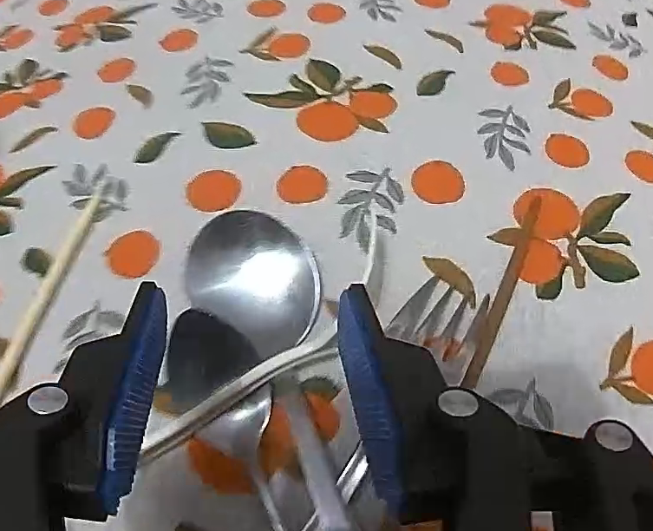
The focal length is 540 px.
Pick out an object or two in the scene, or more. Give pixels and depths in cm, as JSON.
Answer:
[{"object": "tangled metal spoons", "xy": [256, 278], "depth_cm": 17.2}]

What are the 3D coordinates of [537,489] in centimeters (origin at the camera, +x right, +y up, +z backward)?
(3.4, -3.7, -7.6)

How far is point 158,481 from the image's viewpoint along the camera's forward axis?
0.146m

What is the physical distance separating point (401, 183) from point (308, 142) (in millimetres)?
43

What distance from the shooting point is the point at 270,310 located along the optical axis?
0.168 metres

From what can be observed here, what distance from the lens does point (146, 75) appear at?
0.807ft

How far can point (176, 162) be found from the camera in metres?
0.212

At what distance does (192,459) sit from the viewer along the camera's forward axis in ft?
0.490

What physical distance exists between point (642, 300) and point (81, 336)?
0.199 meters

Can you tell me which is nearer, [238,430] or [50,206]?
[238,430]

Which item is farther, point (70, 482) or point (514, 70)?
point (514, 70)

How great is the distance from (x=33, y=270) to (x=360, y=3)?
217mm

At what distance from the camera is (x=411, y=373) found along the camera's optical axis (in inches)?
3.72

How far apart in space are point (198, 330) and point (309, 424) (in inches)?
1.81

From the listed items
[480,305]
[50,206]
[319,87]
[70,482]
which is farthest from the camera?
[319,87]

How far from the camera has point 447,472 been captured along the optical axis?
74 mm

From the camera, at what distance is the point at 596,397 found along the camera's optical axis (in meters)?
0.154

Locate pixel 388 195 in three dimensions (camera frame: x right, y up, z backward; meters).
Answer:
(0.024, 0.026, -0.200)
